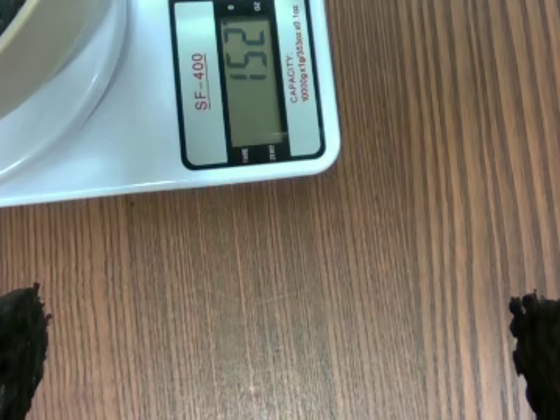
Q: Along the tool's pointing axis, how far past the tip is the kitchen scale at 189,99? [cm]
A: 11.2 cm
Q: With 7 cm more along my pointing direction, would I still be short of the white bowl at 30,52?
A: no
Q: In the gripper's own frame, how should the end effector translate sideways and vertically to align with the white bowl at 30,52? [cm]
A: left by 6.3 cm and up by 3.8 cm
